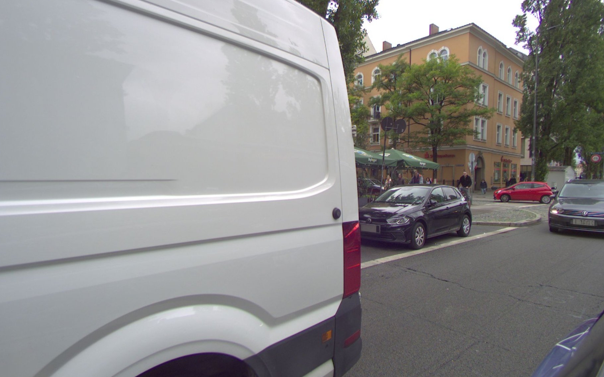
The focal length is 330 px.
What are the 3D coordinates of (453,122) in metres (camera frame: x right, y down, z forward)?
(14.35, -6.04, 30.86)

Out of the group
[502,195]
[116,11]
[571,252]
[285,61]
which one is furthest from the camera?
[502,195]

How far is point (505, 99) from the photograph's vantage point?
132ft

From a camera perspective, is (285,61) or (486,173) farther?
(486,173)

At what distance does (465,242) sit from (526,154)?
5603 centimetres

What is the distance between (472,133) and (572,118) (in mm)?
7821

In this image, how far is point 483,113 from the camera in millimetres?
30254

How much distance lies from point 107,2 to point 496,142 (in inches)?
1768

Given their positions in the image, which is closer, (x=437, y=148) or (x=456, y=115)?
(x=456, y=115)

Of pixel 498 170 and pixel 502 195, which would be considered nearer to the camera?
pixel 502 195

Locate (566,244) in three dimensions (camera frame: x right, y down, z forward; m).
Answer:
(6.25, 1.28, 7.76)

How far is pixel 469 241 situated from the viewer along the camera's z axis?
26.7ft

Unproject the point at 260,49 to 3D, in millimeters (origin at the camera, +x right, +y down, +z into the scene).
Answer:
(-163, -528, 1286)

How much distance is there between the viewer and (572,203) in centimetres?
945

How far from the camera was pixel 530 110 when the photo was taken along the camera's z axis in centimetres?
2975

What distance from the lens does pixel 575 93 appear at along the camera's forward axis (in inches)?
1165

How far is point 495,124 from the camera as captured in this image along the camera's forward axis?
126 ft

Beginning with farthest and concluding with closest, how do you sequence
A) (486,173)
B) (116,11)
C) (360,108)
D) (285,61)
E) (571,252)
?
1. (486,173)
2. (571,252)
3. (360,108)
4. (285,61)
5. (116,11)

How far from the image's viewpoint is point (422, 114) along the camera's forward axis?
101 ft

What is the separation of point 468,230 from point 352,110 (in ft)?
27.6

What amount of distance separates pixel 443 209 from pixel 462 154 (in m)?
29.7

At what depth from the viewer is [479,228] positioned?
1036cm

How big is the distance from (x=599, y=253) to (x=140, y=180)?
30.0ft
